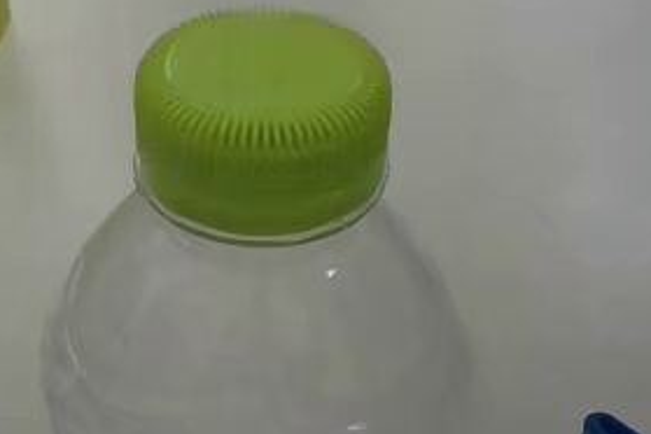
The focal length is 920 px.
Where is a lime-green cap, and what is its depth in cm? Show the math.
Location: (229, 122)
Edges: (136, 124), (388, 124)
Size in pixels = 388 - 136 = 252 px
Physical size ~ 3.0 cm
Distance from the camera = focal length * physical size / size in pixels = 920 * 3.0 / 252 = 11.0 cm
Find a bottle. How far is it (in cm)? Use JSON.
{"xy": [253, 402], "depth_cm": 11.6}
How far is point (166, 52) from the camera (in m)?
0.110
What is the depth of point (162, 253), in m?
0.114
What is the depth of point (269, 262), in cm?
10.9
